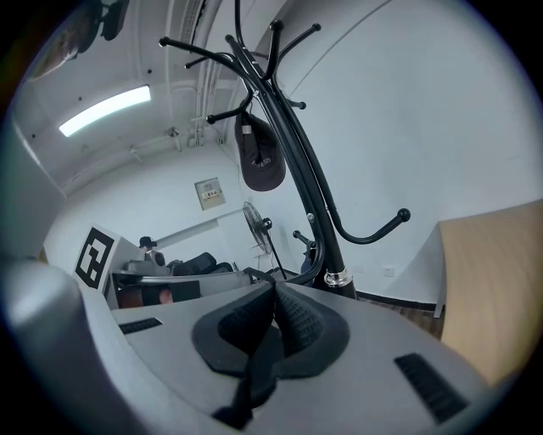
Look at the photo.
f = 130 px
the point at x=381, y=263 or the point at x=293, y=127 nearer camera:
point at x=293, y=127
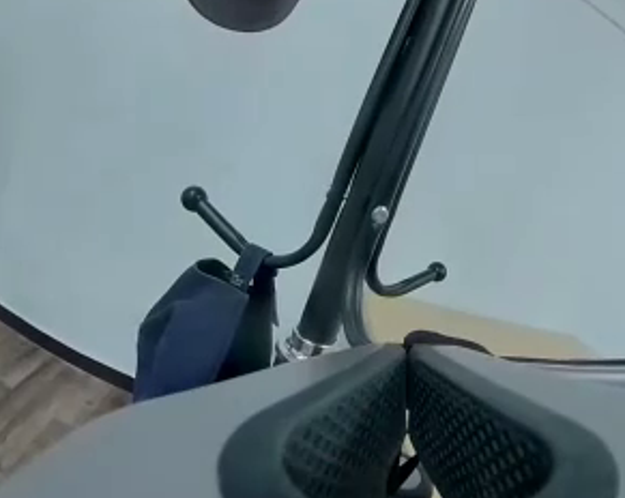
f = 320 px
the point at x=275, y=243 or the point at x=224, y=11 nearer camera:
point at x=224, y=11
